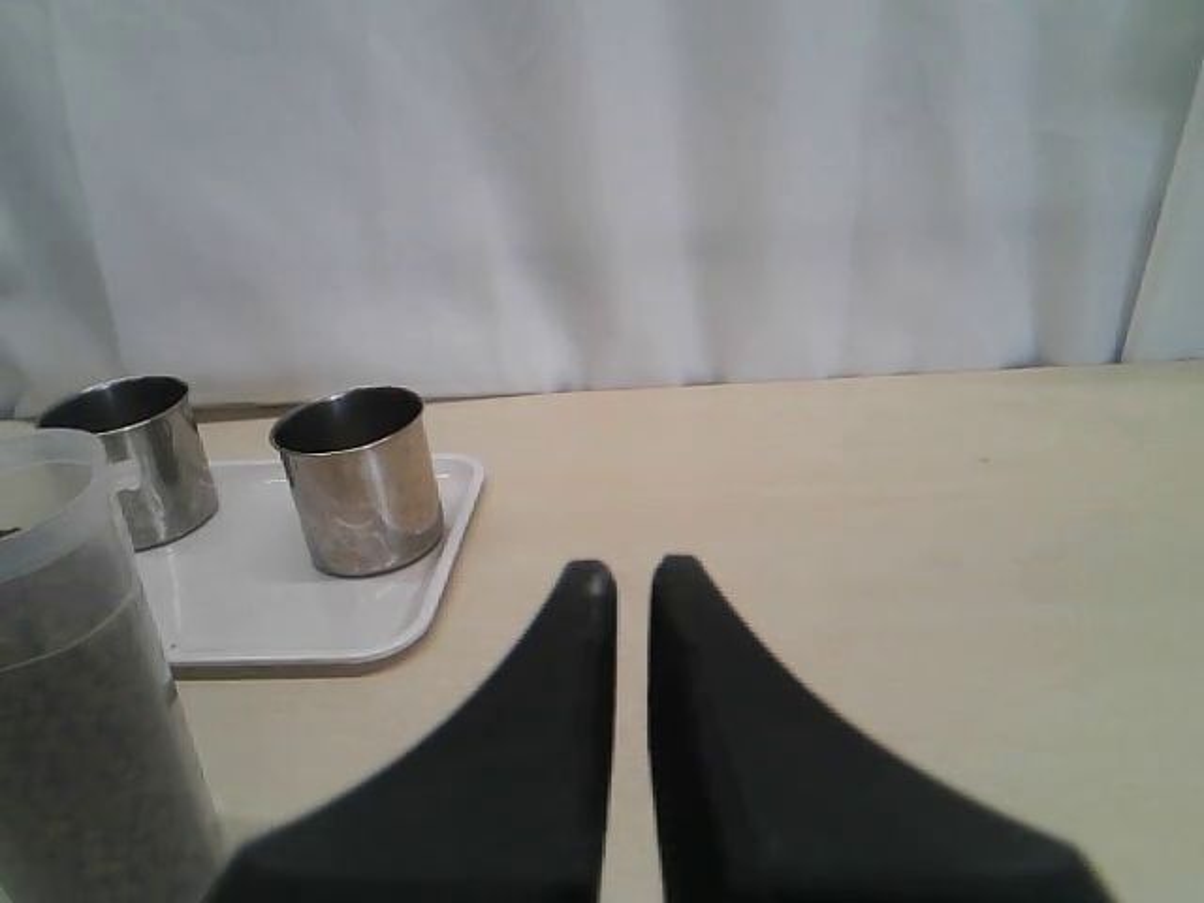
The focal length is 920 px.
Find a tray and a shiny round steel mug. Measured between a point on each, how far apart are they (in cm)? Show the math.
Tray: pixel (239, 601), depth ≈ 50.2 cm
Shiny round steel mug: pixel (352, 450), depth ≈ 48.4 cm
Gap in the image plane ≈ 10.4 cm
Depth gap = 50.2 - 48.4 = 1.8 cm
Distance = √(gap in the image plane² + depth gap²) = √(10.4² + 1.8²) = 10.6 cm
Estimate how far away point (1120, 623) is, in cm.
44.3
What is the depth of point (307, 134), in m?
0.634
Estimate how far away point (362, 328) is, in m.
0.699
